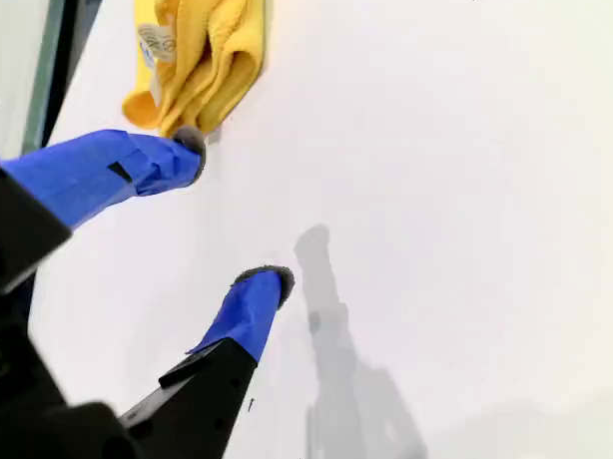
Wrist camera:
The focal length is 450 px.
The actual distance between the spot at (224, 49) and the spot at (399, 270) is close to 15.9 centimeters.
The range from the camera to the spot at (210, 124) is 27.4 centimeters.
The distance from the camera to the spot at (540, 102) is 14.0 centimeters.
